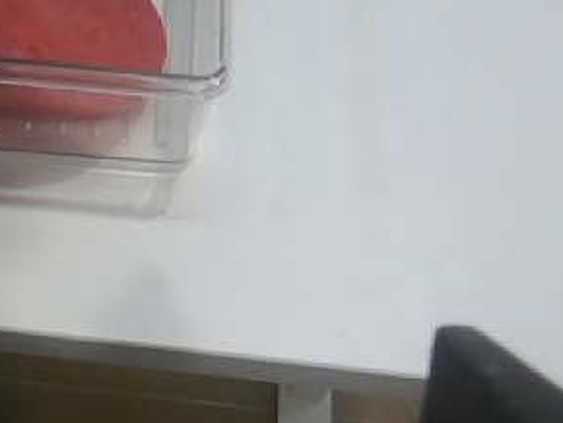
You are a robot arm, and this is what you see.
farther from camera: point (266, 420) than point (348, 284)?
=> Yep
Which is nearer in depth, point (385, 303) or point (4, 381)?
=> Point (385, 303)
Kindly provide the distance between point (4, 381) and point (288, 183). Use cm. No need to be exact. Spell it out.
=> Eighty-six centimetres
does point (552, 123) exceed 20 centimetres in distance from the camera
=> Yep
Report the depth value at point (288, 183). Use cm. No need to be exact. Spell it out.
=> Thirty-one centimetres
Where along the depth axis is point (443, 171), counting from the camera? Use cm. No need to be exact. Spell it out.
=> Thirty-three centimetres
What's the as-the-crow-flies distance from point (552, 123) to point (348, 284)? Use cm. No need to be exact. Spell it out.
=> Ten centimetres
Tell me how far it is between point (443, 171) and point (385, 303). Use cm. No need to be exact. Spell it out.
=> Six centimetres
